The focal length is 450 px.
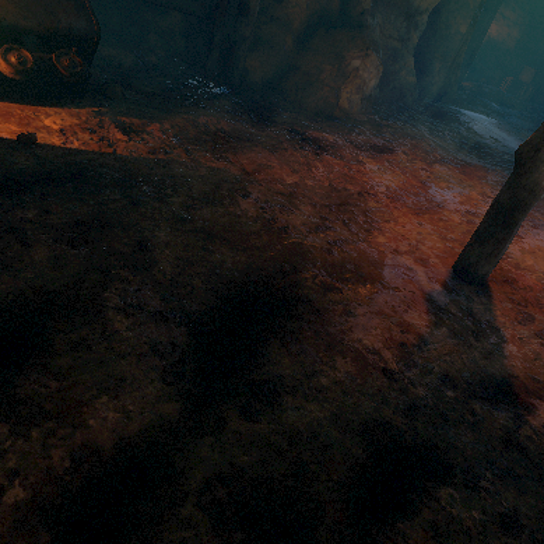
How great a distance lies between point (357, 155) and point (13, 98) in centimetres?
480

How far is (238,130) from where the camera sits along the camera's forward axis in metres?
6.40

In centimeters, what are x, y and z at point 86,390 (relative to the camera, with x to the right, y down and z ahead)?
(-100, 63, 241)

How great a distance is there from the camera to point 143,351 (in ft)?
9.04

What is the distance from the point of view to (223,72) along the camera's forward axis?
8408mm

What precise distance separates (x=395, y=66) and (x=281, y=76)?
385cm

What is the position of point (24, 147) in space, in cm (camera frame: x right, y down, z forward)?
(-252, -127, 438)

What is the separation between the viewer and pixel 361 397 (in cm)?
307

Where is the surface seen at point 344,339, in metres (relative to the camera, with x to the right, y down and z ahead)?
(0.56, 0.51, 3.53)

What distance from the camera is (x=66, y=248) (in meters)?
3.19

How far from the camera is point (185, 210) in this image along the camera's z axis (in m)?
4.19

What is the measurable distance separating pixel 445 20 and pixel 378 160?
26.3 ft

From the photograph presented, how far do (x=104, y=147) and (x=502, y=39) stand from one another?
21.5m

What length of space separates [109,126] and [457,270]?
14.3ft

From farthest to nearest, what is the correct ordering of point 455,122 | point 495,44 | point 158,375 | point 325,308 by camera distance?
point 495,44 > point 455,122 > point 325,308 > point 158,375

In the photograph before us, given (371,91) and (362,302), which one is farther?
(371,91)

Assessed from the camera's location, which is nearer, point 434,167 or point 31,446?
point 31,446

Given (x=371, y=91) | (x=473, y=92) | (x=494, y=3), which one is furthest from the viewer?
(x=473, y=92)

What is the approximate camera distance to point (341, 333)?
3.58 meters

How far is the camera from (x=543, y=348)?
13.8 feet

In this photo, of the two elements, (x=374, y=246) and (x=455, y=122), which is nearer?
(x=374, y=246)

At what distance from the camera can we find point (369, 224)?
207 inches

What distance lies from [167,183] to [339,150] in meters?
3.40
